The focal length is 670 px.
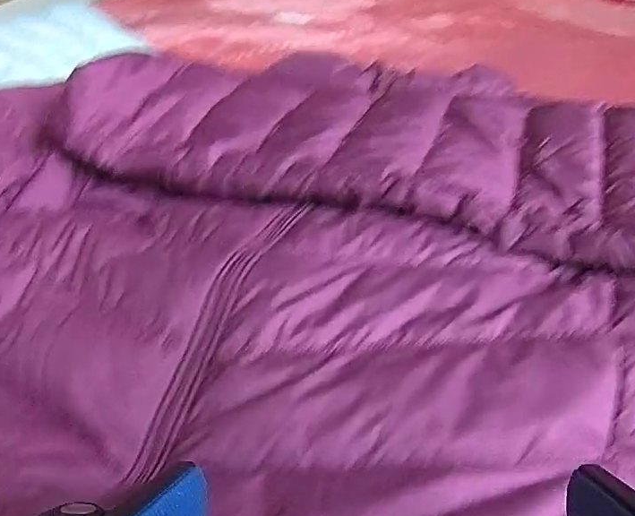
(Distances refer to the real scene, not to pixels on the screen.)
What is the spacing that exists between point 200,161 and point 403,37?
51.2 centimetres

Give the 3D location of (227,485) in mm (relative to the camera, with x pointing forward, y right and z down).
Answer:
(201, -30, 72)

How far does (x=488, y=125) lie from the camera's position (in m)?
0.37

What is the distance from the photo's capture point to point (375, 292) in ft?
0.86

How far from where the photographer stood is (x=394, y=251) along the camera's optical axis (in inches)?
11.71

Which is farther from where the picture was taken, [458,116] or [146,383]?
[458,116]

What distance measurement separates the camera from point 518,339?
0.24 m

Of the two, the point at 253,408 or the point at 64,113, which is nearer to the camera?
the point at 253,408

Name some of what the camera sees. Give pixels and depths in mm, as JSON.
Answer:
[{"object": "pink bed", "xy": [517, 23], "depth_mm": 842}, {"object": "jacket", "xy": [267, 282], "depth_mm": 271}]

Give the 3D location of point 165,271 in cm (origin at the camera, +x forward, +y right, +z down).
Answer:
(28.5, -6.8, 0.5)

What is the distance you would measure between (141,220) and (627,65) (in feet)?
1.95

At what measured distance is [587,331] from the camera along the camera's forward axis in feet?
0.79

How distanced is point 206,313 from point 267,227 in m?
0.06

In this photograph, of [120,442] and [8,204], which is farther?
[8,204]

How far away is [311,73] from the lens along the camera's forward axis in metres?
0.48

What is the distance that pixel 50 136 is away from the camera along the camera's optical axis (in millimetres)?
407

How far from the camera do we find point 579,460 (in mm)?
196

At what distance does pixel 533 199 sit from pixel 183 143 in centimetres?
20.7
